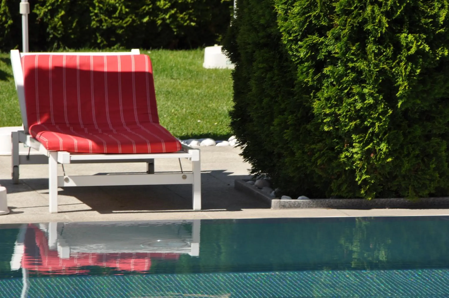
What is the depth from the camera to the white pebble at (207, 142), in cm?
1920.3
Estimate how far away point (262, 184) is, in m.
13.562
